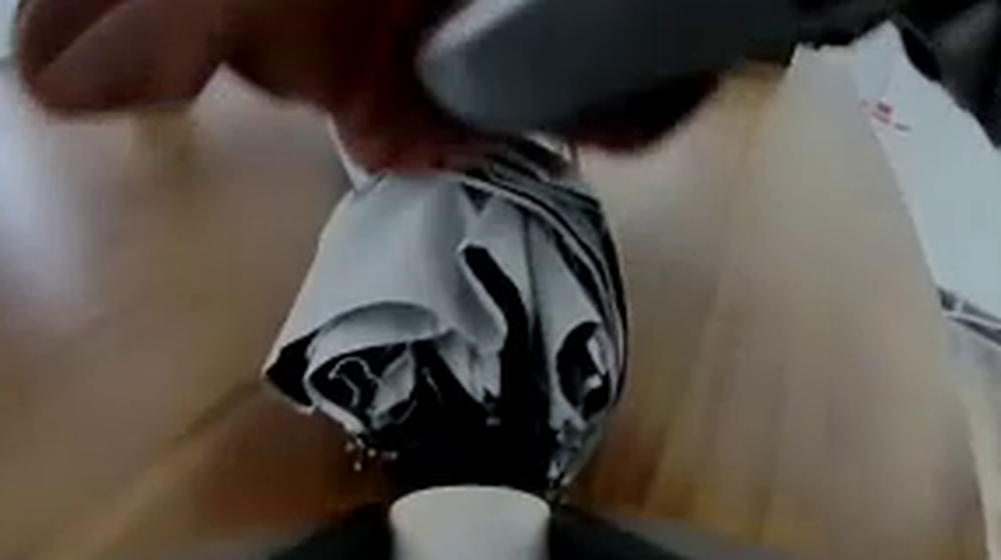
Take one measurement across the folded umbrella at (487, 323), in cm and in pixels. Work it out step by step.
True span ≈ 5.9 cm
Endpoints: (325, 237), (621, 394)
Span in the image = √((621 − 325)² + (394 − 237)²) = 335 px
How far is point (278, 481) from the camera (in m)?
0.121
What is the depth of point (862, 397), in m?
0.168
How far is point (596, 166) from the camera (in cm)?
28.6
